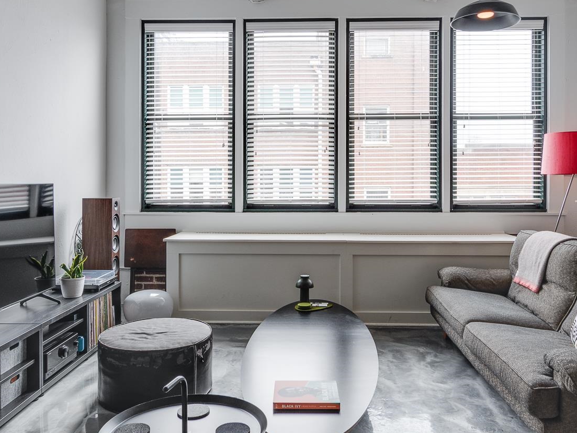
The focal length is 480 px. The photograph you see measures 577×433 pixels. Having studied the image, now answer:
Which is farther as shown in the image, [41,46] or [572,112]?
[572,112]

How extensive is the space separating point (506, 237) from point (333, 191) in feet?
5.34

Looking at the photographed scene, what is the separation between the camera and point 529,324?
9.78 ft

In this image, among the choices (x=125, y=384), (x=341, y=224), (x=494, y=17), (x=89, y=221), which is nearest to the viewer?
(x=125, y=384)

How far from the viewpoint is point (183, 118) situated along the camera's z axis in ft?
15.4

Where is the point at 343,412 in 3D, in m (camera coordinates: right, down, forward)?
(0.22, 0.74, 1.91)

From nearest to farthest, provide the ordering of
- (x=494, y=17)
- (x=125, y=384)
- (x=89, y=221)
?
(x=125, y=384) → (x=494, y=17) → (x=89, y=221)

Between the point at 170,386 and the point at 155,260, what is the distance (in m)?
3.50

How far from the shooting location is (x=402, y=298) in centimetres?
426

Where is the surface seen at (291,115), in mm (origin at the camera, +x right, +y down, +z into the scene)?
(34, -994, 4632)

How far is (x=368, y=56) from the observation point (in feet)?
15.0

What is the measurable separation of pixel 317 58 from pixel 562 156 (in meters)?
2.34

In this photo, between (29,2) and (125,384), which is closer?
(125,384)

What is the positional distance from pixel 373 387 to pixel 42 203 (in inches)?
92.5

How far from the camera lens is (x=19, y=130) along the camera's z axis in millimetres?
3278

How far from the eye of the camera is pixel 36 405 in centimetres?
284

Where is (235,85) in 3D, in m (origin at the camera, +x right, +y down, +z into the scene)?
(-0.51, -1.28, 4.59)

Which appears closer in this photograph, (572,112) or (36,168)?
(36,168)

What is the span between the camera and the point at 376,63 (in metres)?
4.56

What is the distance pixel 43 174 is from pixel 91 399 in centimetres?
167

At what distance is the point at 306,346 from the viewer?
2.57 m

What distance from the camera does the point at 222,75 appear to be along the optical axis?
15.2 ft

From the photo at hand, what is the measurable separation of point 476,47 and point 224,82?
97.4 inches
